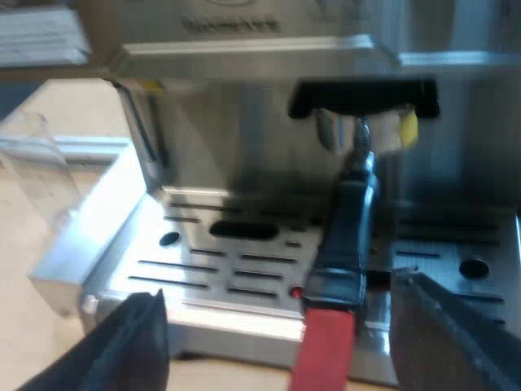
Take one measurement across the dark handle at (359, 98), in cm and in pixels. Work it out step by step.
Actual span ≈ 7.4 cm
Endpoints: (292, 99), (437, 98)
Span in the image = √((437 - 292)² + (99 - 98)²) = 145 px
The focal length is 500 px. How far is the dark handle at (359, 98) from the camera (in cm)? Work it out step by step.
Distance = focal length × actual span / span in the image = 500 × 7.4 / 145 = 25.5 cm
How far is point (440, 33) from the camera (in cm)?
18.0
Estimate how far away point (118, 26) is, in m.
0.21
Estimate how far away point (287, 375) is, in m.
0.35
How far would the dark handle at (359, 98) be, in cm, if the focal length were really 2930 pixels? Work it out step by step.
Distance = focal length × actual span / span in the image = 2930 × 7.4 / 145 = 149.5 cm
